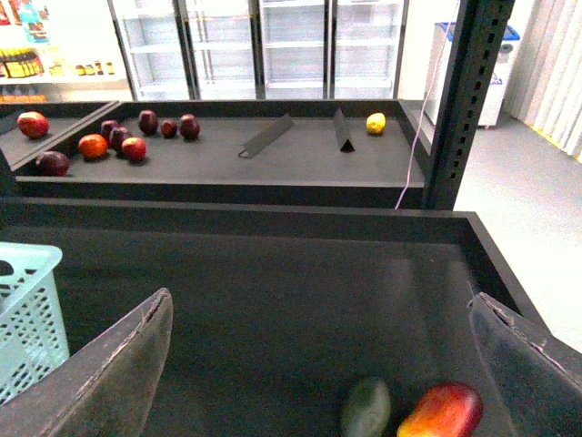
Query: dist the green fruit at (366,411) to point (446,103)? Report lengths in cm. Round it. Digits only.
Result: 55
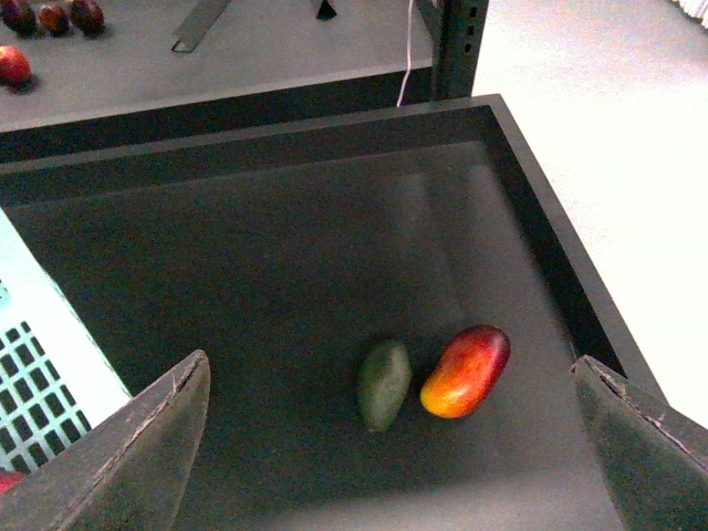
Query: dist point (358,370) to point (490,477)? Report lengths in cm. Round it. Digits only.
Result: 17
